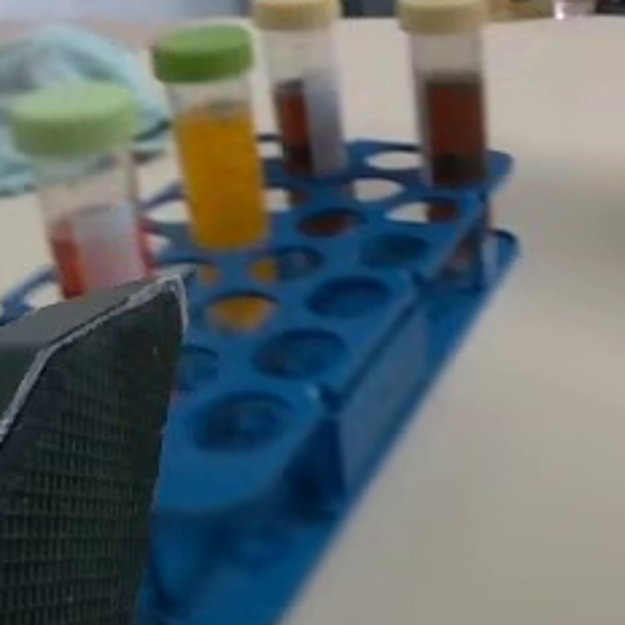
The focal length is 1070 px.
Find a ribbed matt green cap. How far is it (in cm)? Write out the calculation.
Pixel: (200, 55)
Endpoints: (154, 53), (251, 53)
Apparent span = 251 - 154 = 97 px
Real span ≈ 3.1 cm
Distance from the camera = focal length × real span / apparent span = 1070 × 3.1 / 97 = 34.2 cm
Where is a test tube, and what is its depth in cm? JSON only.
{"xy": [297, 14], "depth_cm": 41.0}
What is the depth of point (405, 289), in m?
0.339
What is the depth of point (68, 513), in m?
0.074
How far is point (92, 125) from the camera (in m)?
0.285
